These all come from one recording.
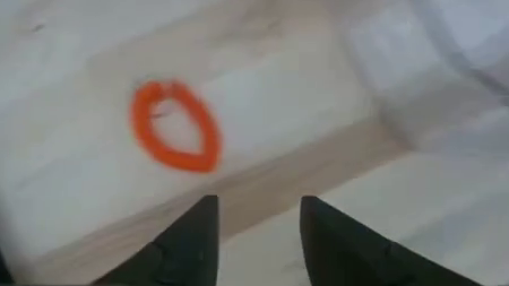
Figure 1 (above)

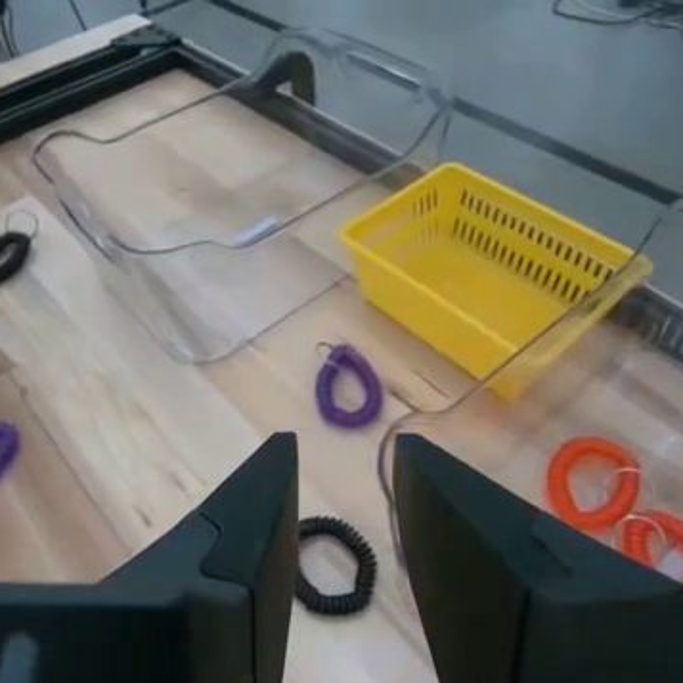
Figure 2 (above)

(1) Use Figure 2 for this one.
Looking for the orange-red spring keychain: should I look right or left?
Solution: right
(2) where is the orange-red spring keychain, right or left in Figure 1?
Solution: left
